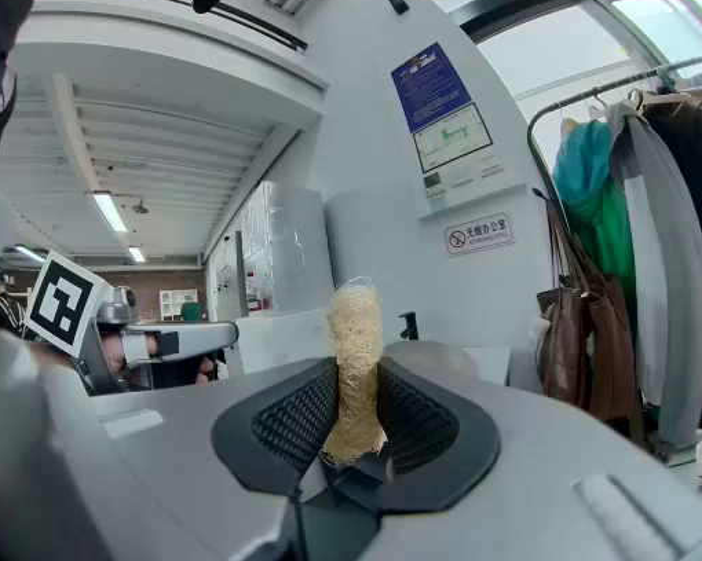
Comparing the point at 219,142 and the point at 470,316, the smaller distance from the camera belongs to the point at 470,316.
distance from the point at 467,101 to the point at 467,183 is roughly 35.9 centimeters
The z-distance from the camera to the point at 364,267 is 107.8 centimeters.
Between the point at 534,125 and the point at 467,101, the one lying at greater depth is the point at 467,101.
